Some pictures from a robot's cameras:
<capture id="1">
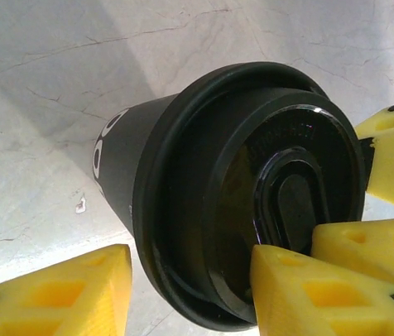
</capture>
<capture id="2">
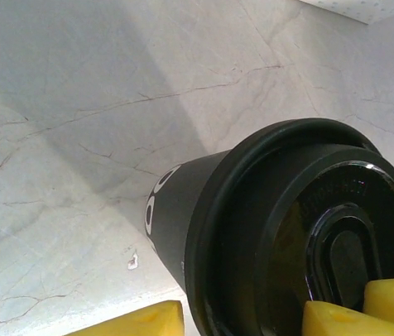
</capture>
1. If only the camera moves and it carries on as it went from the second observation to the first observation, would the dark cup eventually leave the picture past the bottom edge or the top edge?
the top edge
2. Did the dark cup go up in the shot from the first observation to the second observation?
no
